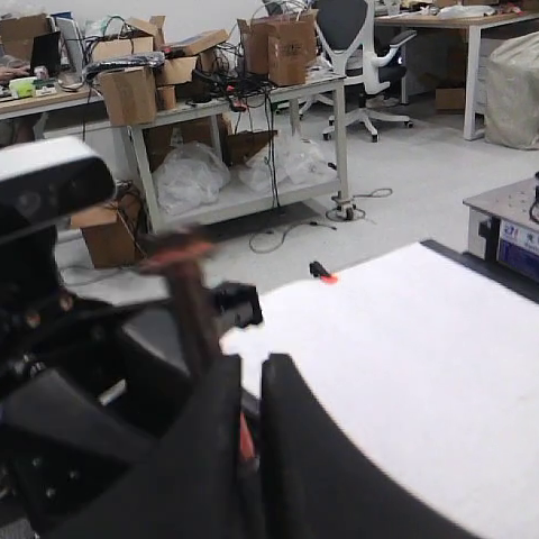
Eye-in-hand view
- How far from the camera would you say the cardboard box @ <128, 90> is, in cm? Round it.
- About 227 cm.
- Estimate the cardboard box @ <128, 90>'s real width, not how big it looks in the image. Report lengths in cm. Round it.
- About 21 cm.
